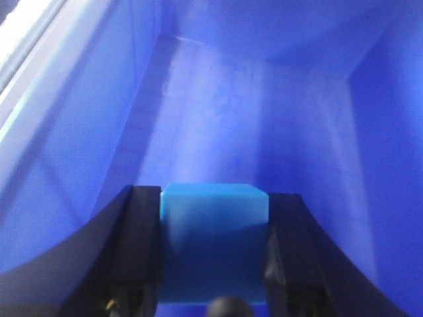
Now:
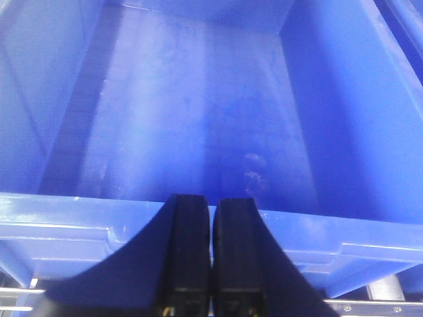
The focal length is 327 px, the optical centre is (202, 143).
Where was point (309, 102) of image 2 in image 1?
[381, 182]
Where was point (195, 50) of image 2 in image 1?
[251, 97]
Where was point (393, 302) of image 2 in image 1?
out of view
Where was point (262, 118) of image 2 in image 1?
[321, 191]
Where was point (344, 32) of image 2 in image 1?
out of view
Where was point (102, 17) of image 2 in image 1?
[155, 54]
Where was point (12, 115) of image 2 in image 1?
[46, 213]
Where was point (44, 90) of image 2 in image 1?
[86, 163]
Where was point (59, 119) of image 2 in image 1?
[99, 181]
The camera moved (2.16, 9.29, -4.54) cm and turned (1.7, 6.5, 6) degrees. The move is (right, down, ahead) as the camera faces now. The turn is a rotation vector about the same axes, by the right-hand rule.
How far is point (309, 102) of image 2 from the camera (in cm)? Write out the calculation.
Same point in image 1: (381, 182)
Lens distortion: small
With the camera's turn undone = (381, 182) rotated by (-1.7, -6.5, -6) degrees = (339, 173)
Parallax in y = 173 - 102 = 71 px
Pixels from centre = 173 - 143 = 30 px
Depth = (focal length * move down - pixels from centre * move ahead) / parallax = (327 * 9.29 - 30 * (-4.54)) / 71 = (3037.83 - (-136.2)) / 71 = 3174.03 / 71 = 44.7 cm
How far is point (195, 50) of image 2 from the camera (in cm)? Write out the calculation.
Same point in image 1: (251, 97)
Lens distortion: small
With the camera's turn undone = (251, 97) rotated by (-1.7, -6.5, -6) degrees = (209, 104)
Parallax in y = 104 - 50 = 54 px
Pixels from centre = 104 - 143 = -39 px
Depth = (focal length * move down - pixels from centre * move ahead) / parallax = (327 * 9.29 - (-39) * (-4.54)) / 54 = (3037.83 - 177.06) / 54 = 2860.77 / 54 = 53.0 cm
